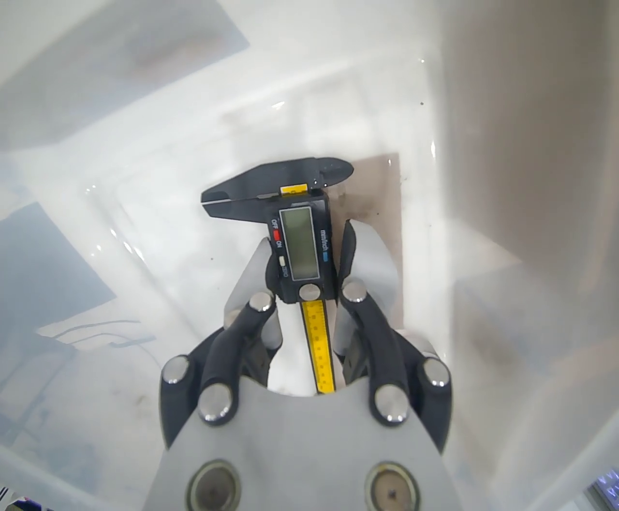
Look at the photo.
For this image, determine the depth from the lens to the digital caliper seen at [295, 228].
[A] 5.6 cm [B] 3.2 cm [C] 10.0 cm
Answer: C
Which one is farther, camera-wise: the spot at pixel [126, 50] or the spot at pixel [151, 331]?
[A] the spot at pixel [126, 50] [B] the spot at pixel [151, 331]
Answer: B
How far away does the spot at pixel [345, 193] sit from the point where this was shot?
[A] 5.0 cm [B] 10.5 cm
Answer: B
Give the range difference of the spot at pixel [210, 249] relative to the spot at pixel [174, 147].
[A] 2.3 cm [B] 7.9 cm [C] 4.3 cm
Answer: A
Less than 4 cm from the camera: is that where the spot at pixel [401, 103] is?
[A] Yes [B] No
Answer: B
